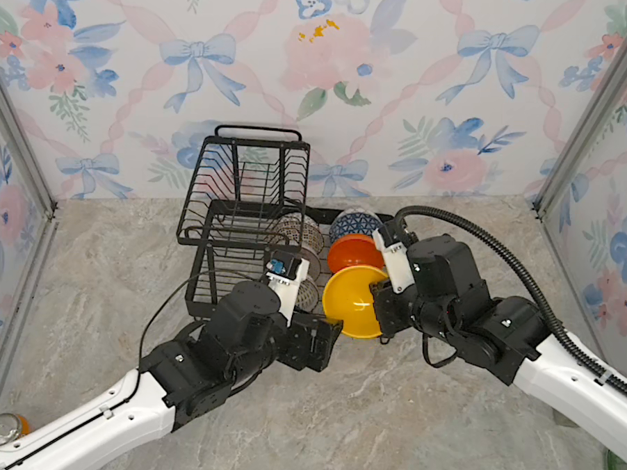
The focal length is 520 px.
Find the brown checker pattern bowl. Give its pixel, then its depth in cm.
(306, 232), 111.3 cm
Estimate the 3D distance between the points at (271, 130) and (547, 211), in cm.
73.7
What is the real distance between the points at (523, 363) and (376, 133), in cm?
72.0
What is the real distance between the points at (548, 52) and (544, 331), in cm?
70.3
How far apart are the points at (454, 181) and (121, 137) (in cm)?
76.8
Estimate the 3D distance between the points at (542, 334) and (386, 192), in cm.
77.1
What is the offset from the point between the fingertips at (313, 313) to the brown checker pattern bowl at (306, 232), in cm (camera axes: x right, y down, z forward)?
1.6, -13.5, 35.7
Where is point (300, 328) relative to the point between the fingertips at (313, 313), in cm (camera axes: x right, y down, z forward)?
-2.6, 0.7, -10.7
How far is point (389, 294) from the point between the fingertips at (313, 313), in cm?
12.2
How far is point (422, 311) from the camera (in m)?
0.630
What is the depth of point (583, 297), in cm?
112.6
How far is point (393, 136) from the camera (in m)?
1.130
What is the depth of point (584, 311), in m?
1.104
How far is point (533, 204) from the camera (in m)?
1.261
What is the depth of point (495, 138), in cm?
113.5
